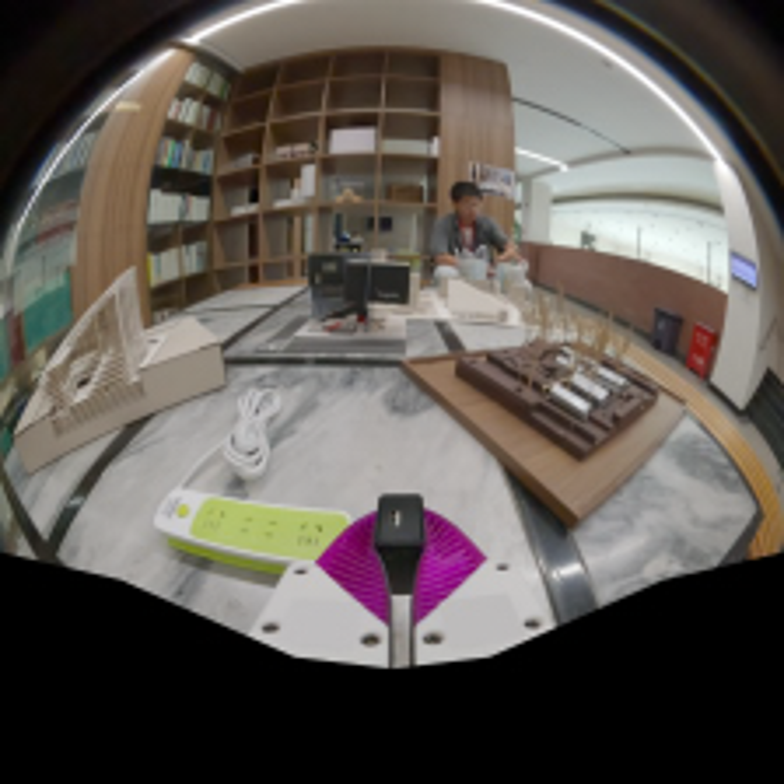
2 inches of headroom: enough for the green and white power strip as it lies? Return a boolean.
true
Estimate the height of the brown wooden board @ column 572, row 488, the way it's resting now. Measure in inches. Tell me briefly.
The brown wooden board @ column 572, row 488 stands 0.8 inches high.
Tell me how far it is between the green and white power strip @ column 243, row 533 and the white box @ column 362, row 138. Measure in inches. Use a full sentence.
The green and white power strip @ column 243, row 533 and the white box @ column 362, row 138 sit about 122.9 inches from each other.
